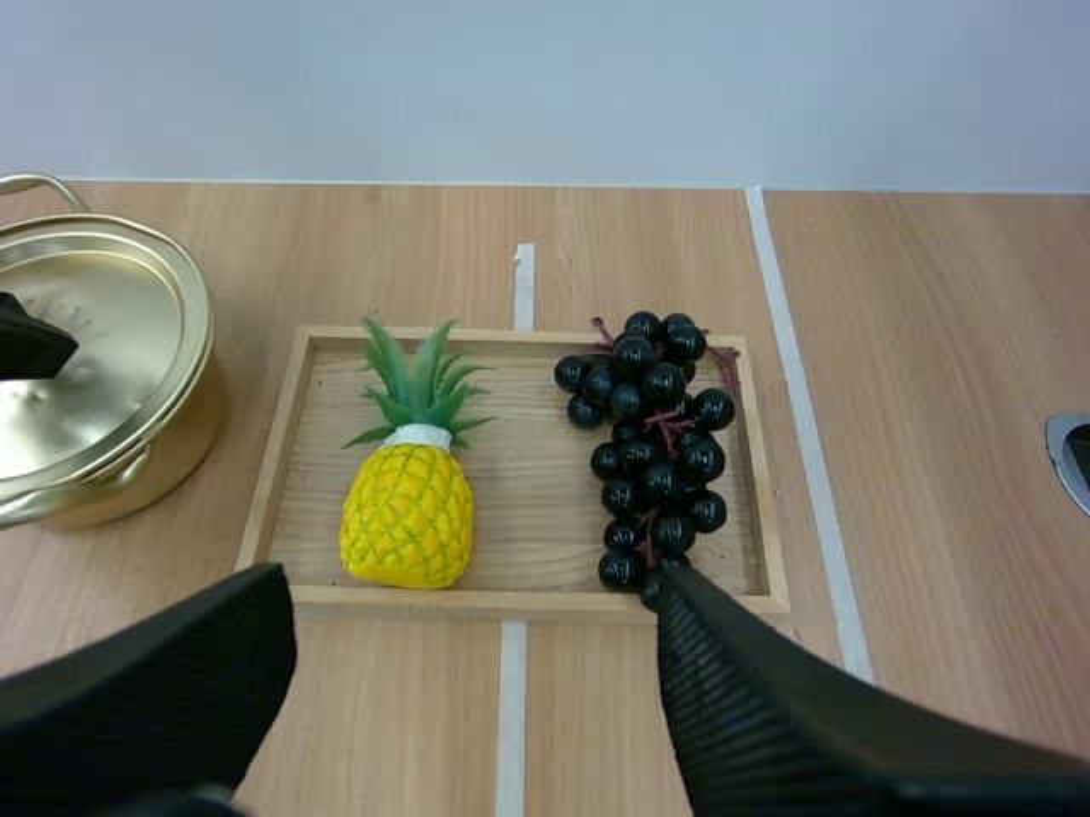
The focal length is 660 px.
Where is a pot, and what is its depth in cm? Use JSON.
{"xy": [94, 390], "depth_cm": 30.1}
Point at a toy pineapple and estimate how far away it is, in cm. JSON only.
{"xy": [409, 501], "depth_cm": 28.3}
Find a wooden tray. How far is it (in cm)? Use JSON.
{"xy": [322, 494], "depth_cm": 34.5}
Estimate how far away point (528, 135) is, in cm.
44.1
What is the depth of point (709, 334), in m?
0.411
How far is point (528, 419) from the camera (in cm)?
36.9
